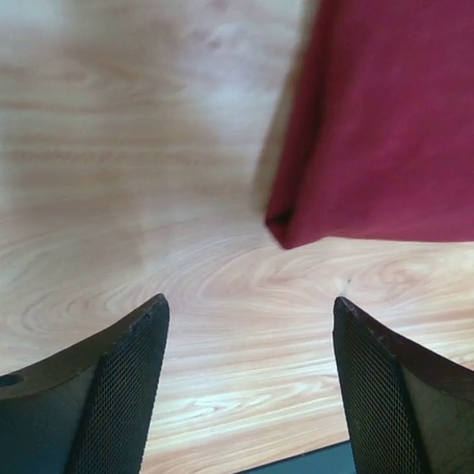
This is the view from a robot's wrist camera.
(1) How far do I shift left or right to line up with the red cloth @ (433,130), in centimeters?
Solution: Right: 7 centimeters
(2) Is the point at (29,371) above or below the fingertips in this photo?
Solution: Below
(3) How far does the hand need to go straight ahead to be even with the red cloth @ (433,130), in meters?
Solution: About 0.06 meters
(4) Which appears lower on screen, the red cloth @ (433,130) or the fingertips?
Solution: The fingertips
